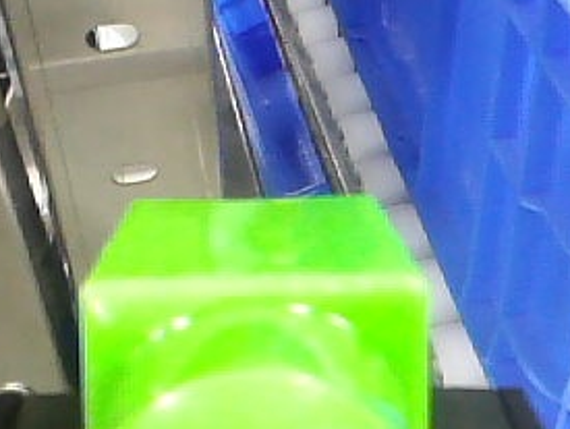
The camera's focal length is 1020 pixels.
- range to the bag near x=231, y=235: not in frame
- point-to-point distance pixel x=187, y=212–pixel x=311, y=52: 16.9 inches
